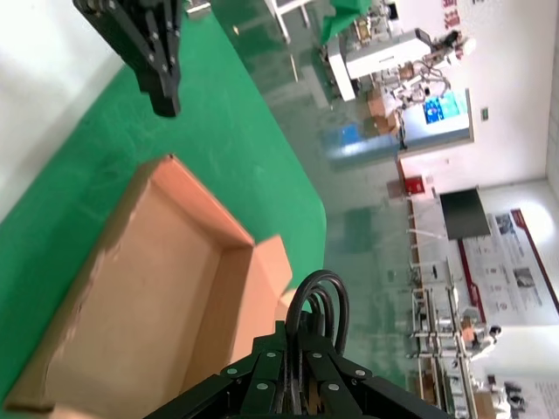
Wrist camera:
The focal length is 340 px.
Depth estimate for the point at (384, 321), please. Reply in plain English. The camera depth at the point at (384, 321) is 3.76m.
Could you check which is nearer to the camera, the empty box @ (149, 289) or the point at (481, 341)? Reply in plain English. Between the empty box @ (149, 289) and the point at (481, 341), the one more in the foreground is the empty box @ (149, 289).
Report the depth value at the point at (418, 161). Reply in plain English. Looking through the camera, the point at (418, 161) is about 5.74m away.
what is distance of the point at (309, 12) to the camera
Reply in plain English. The point at (309, 12) sits 3.33m from the camera.
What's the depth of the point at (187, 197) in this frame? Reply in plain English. The estimated depth of the point at (187, 197) from the camera is 0.42m.
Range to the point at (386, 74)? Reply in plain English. The point at (386, 74) has a depth from the camera of 4.76m.
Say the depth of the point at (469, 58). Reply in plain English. From the viewpoint of this photo, the point at (469, 58) is 4.67m away.
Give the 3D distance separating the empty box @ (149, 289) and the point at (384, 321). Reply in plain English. The estimated distance from the point at (384, 321) to the empty box @ (149, 289) is 3.80m.
